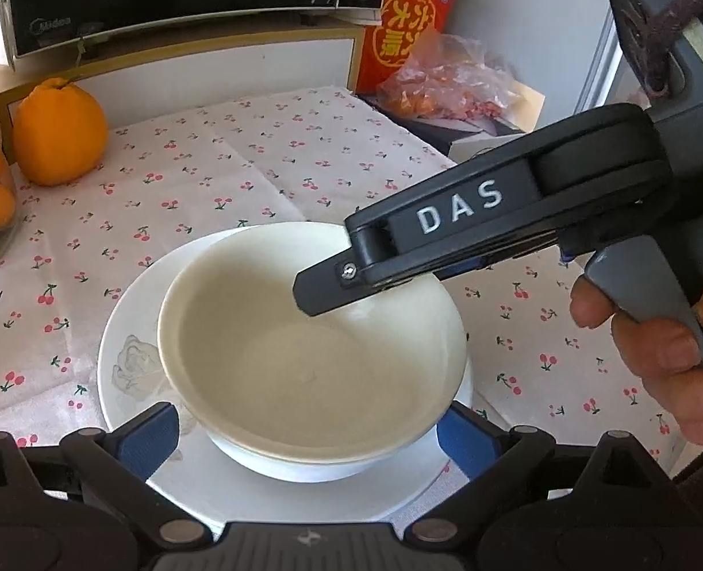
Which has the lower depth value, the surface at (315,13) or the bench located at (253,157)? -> The bench located at (253,157) is nearer the lens.
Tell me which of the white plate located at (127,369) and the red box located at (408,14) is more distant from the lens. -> The red box is the farther one.
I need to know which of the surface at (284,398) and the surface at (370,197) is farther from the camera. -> I'd go with the surface at (370,197).
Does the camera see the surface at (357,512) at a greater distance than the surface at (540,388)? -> no
